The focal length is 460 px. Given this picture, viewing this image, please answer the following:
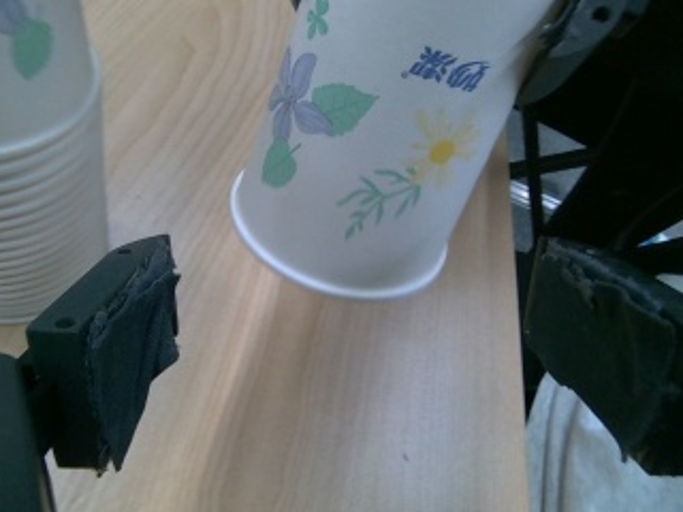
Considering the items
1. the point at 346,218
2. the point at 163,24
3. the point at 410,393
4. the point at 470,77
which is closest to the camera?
the point at 470,77

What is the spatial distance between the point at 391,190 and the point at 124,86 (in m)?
0.224

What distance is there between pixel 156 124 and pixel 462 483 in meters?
0.243

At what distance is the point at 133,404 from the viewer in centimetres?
7.8

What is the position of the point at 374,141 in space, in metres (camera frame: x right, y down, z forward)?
(0.007, -0.026, 0.107)

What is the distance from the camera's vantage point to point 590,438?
23.2 centimetres

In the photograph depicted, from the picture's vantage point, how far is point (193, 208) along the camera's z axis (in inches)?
9.32

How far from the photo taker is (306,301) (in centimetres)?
23.1

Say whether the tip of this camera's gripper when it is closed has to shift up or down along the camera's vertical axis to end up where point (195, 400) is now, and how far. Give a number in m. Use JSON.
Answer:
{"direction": "down", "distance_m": 0.057}

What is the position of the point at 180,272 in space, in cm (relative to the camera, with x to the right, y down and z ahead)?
(-7.7, 0.8, 21.4)

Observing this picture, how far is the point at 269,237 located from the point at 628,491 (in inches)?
7.84

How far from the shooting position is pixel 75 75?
0.119 meters

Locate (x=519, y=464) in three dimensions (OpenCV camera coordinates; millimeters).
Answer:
(84, 99, 226)

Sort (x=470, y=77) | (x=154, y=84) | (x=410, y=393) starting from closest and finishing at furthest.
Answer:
(x=470, y=77) < (x=410, y=393) < (x=154, y=84)

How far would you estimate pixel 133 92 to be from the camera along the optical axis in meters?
0.265

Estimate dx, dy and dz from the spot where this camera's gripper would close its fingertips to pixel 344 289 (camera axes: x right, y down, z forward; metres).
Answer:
(0.000, 0.007, 0.020)

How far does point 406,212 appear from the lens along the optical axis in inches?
4.66

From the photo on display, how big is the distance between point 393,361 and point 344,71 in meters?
0.162

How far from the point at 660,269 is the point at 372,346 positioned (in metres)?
0.218

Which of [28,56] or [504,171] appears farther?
[504,171]

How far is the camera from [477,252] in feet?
0.973

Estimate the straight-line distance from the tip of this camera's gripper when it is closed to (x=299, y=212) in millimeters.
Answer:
21

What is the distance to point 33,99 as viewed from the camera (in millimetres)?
109

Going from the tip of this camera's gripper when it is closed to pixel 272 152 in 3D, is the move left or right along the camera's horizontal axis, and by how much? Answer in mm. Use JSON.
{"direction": "left", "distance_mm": 19}

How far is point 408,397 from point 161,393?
0.113 metres

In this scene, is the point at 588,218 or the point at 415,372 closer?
the point at 415,372

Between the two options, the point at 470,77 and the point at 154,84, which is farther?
the point at 154,84
